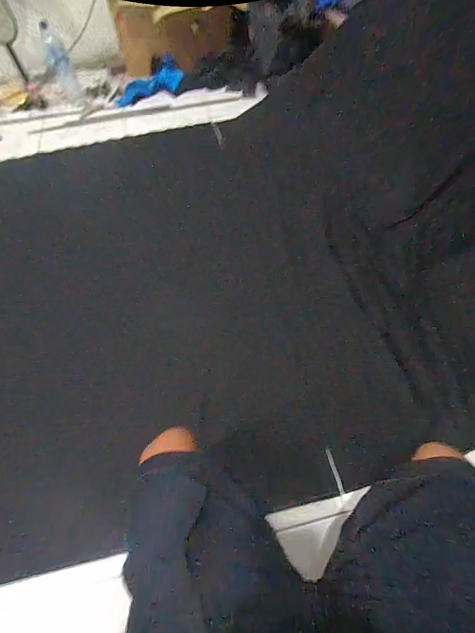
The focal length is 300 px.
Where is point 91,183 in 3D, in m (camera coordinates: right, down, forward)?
(-0.664, -0.608, 1.366)

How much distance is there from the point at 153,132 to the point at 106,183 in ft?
1.030

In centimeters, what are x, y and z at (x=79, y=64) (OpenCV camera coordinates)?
(-80.4, -127.8, 152.4)

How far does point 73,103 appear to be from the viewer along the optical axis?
4.802ft

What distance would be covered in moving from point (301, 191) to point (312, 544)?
1235 millimetres

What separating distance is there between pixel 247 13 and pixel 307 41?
0.272 m

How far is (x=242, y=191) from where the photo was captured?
141.5cm

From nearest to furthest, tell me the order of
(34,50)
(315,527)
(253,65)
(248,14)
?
(315,527) → (248,14) → (253,65) → (34,50)

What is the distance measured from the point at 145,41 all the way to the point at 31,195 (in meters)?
0.980

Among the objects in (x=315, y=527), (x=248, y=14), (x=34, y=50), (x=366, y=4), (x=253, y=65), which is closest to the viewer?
(x=315, y=527)

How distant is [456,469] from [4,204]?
164.8 cm

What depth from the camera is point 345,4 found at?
3.734 feet

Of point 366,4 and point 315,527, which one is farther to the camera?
point 366,4

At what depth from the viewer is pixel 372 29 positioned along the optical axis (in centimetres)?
112.6

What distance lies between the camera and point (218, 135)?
134.9 cm

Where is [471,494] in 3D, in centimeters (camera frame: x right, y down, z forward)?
(35.6, 27.1, 45.7)

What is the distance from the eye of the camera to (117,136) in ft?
4.375

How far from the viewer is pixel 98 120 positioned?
4.407 ft

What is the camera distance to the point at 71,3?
1.538 metres

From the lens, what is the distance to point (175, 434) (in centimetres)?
57.7

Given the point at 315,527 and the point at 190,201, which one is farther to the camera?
the point at 190,201

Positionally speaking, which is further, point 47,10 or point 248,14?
point 47,10

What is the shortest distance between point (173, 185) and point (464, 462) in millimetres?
1474
